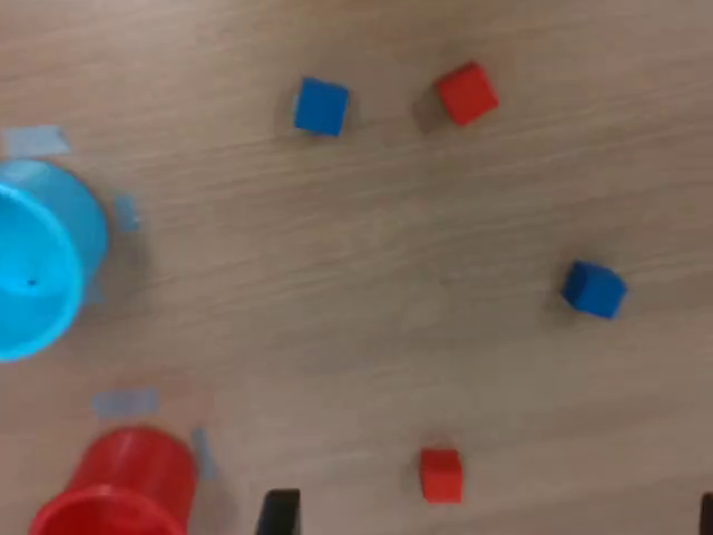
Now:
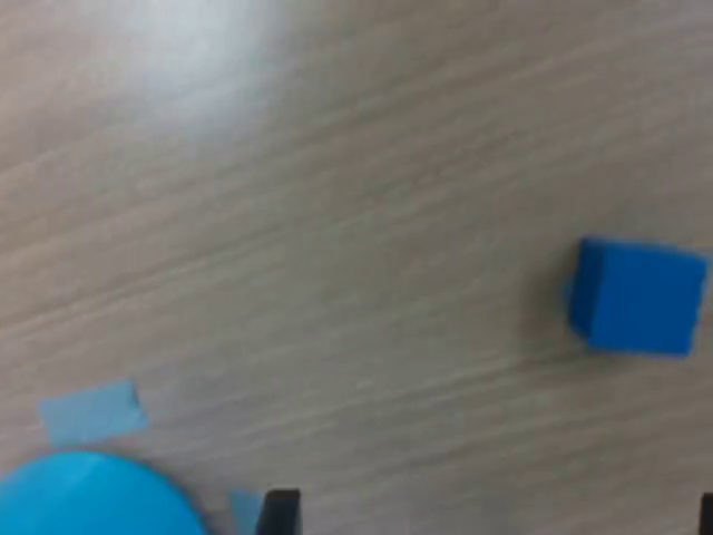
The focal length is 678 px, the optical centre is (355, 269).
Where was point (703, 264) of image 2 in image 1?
[350, 92]
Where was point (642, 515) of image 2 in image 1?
[330, 223]
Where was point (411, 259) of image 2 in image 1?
[221, 74]
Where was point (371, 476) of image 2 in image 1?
[194, 191]
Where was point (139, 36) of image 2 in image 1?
out of view
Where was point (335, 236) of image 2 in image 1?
[180, 56]
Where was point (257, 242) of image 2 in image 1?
[136, 53]
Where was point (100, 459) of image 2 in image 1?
[42, 164]
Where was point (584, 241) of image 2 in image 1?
[309, 76]
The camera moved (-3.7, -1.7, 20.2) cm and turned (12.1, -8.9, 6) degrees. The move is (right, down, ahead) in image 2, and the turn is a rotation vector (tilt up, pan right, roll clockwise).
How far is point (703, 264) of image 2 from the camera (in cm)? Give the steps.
In image 1: (350, 92)
Lens distortion: small
Corrected for the turn = (350, 92) rotated by (-12.1, 8.9, -6) degrees = (444, 234)
Parallax in x = 444 - 703 = -259 px
Pixels from centre = 444 - 355 = 89 px
Depth = (focal length · move right - pixels from centre · move ahead) / parallax = (678 · (-3.7) - 89 · 20.2) / (-259) = (-2508.6 - 1797.8) / (-259) = -4306.4 / (-259) = 16.6 cm
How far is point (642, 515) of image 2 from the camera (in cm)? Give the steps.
In image 1: (330, 223)
Lens distortion: small
Corrected for the turn = (330, 223) rotated by (-12.1, 8.9, -6) degrees = (439, 364)
Parallax in x = 439 - 642 = -203 px
Pixels from centre = 439 - 355 = 84 px
Depth = (focal length · move right - pixels from centre · move ahead) / parallax = (678 · (-3.7) - 84 · 20.2) / (-203) = (-2508.6 - 1696.8) / (-203) = -4205.4 / (-203) = 20.7 cm
